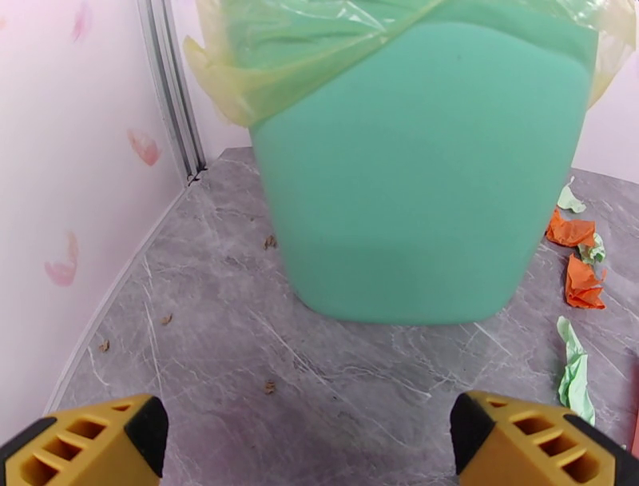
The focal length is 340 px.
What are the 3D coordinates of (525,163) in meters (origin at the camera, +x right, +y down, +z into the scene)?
(0.094, -0.038, 0.120)

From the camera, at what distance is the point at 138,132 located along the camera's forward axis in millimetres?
372

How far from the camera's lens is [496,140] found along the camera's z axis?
0.373 ft

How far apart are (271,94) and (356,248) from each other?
8.7 centimetres

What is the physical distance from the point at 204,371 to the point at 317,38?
20.8 centimetres

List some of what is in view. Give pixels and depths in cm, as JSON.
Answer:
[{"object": "green bin", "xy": [423, 184], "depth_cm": 13.5}]

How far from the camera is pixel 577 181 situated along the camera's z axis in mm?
352

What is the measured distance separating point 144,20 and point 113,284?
0.351 metres

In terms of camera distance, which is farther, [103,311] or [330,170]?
[103,311]

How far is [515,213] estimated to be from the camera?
0.142 metres

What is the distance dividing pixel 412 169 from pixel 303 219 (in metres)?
0.064

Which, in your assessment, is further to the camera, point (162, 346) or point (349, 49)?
point (162, 346)

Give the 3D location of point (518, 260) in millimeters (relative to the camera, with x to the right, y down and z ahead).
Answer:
(125, 6, 174)

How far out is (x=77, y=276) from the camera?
0.948 feet

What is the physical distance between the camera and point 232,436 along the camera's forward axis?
17.6cm

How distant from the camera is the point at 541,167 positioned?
122 millimetres

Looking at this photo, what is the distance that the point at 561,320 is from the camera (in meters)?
0.190
